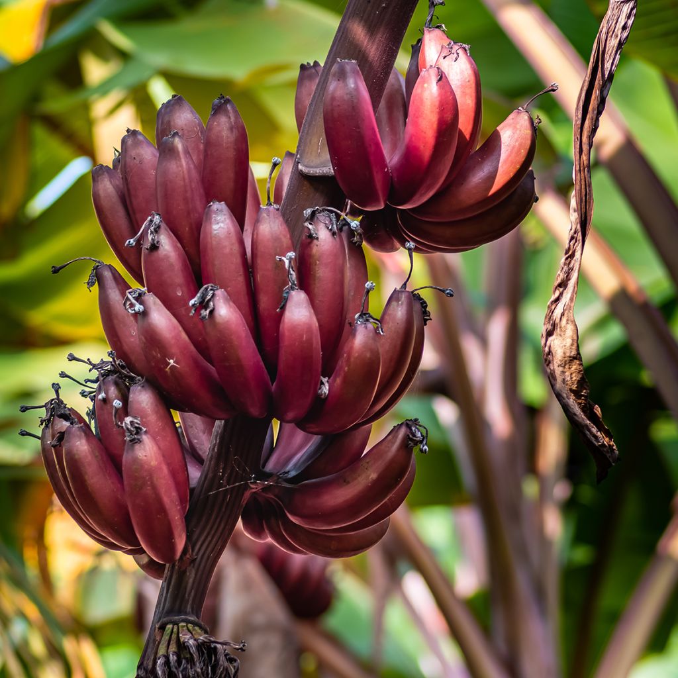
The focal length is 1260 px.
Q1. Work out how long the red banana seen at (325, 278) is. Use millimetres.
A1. 136

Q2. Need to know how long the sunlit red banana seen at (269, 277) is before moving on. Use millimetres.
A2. 129

